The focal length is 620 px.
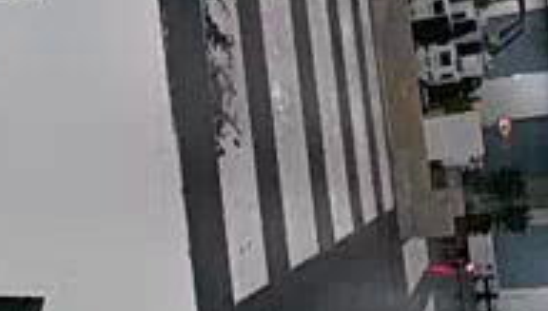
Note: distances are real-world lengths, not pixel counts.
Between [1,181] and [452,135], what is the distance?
875.0cm

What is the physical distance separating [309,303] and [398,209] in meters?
3.340

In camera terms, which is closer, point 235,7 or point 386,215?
point 235,7

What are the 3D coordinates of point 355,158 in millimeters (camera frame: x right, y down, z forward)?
(657, 21, 5080)

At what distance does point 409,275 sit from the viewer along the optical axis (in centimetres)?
682.6

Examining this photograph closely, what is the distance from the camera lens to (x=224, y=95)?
274.8 centimetres

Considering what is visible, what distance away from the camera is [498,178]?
13979mm

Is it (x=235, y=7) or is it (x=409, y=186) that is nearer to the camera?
(x=235, y=7)

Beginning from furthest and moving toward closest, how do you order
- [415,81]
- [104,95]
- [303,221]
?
1. [415,81]
2. [303,221]
3. [104,95]

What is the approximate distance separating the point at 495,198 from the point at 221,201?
41.094ft

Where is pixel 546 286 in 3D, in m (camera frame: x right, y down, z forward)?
(5.881, 2.839, 13.576)

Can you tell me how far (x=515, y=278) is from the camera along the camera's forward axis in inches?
542.86

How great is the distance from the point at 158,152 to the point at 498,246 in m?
14.334

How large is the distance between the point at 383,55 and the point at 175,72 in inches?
196.14

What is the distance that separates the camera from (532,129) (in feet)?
45.296

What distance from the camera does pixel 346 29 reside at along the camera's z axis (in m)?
5.363

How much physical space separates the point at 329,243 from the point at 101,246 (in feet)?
11.683

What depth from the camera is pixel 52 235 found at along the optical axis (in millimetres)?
516

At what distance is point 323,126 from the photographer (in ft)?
13.930

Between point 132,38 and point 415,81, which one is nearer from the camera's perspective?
point 132,38

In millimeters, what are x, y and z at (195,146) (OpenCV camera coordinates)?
(-310, -34, 2435)

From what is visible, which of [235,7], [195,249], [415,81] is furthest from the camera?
[415,81]

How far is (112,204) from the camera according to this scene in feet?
1.972
